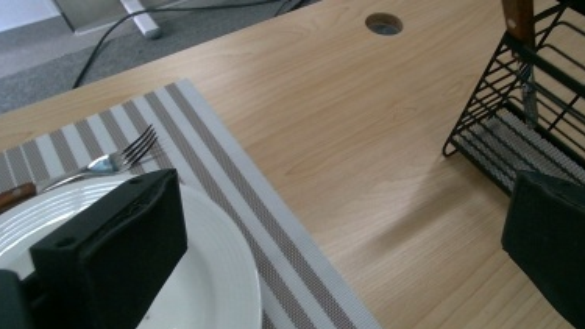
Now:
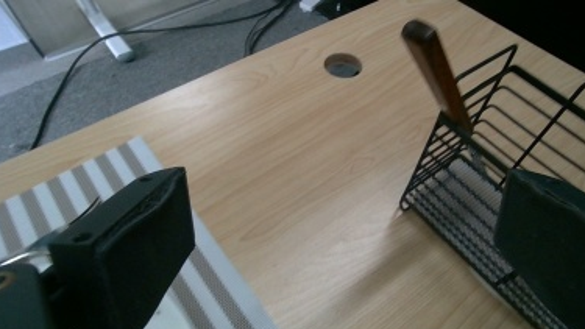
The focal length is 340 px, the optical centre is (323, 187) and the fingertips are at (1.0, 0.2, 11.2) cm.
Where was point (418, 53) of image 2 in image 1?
out of view
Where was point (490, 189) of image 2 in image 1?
[537, 137]
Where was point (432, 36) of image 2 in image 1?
out of view
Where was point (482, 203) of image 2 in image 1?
[535, 148]
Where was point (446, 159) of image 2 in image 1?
[496, 106]
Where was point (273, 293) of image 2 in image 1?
[319, 223]
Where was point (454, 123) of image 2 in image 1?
[520, 42]
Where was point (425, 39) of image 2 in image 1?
out of view
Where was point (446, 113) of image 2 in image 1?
[514, 31]
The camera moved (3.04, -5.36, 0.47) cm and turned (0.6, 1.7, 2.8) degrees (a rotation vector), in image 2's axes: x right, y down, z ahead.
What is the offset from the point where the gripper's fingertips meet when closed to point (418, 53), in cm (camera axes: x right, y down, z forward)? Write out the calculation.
Match in image 1: out of view, so can't triangulate
Depth ≈ 15.6 cm
Right of the camera = (x - centre x) * depth / focal length = (418 - 323) * 15.6 / 340 = 4.4 cm
Down from the camera = (y - centre y) * depth / focal length = (53 - 187) * 15.6 / 340 = -6.1 cm
Offset = (right, down, depth) - fingertips = (4.4, -6.1, 15.6) - (1.0, 0.2, 11.2) = (3.4, -6.3, 4.4) cm
Would closing now pinch that exact spot? no
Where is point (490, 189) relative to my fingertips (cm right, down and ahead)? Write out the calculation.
Match in image 1: (537, 137)
Lens distortion: small
With the camera's turn undone = (537, 137) rotated by (-0.6, -1.7, -2.8) degrees = (520, 132)
Parallax in y = 132 - 189 = -57 px
Pixels from centre = 132 - 187 = -55 px
Depth = (focal length * move down - pixels from centre * move ahead) / parallax = (340 * (-5.36) - (-55) * 0.47) / (-57) = (-1822.4 - (-25.85)) / (-57) = -1796.55 / (-57) = 31.5 cm
Right of the camera ≈ 15.6 cm
Down from the camera ≈ 0.2 cm
Offset = (right, down, depth) - fingertips = (15.6, 0.2, 31.5) - (1.0, 0.2, 11.2) = (14.6, 0.0, 20.3) cm
Would closing now pinch that exact spot? no
